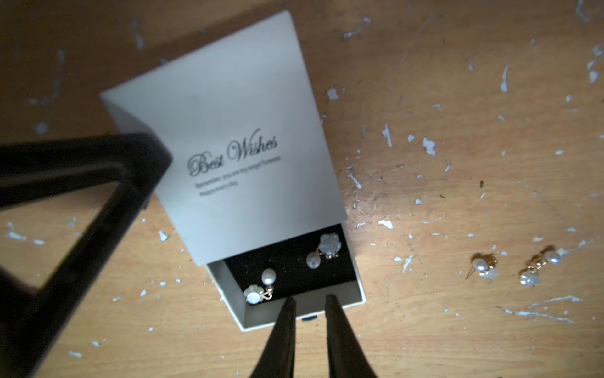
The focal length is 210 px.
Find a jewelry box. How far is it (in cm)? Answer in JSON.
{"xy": [229, 115], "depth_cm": 8.1}
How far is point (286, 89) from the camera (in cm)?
7.8
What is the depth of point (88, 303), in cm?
16.3
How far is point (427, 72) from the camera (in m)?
0.108
